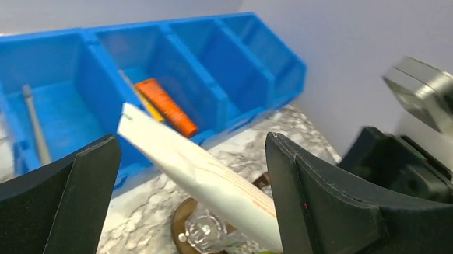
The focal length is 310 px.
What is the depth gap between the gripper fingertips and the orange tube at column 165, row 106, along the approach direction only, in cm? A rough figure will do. about 28 cm
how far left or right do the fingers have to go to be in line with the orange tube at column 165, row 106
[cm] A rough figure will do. 7 cm to the left
